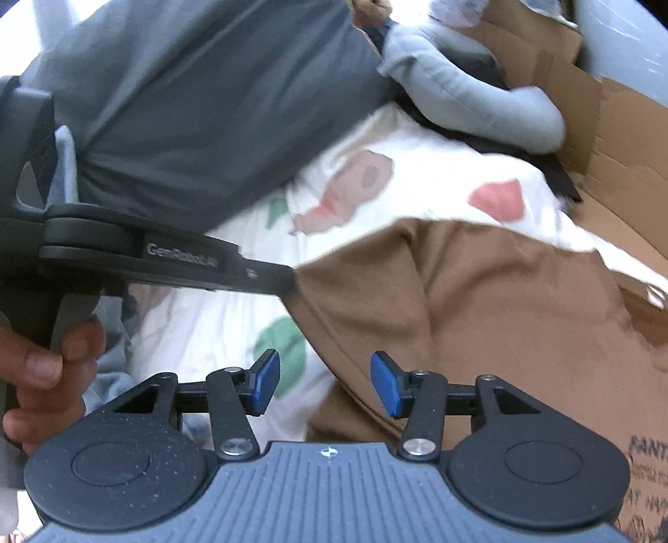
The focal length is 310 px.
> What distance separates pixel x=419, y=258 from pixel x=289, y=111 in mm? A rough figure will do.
252 mm.
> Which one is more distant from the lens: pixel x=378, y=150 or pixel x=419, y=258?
Pixel x=378, y=150.
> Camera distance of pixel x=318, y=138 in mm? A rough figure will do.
388 mm.
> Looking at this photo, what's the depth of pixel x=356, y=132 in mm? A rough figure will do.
393 mm.
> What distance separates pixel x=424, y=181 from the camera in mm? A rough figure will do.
334 mm.
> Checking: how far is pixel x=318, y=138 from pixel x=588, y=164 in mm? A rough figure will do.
465 mm.
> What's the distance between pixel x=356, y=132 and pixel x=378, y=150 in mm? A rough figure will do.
45 mm.
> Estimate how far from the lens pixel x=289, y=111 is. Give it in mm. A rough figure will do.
356 mm.
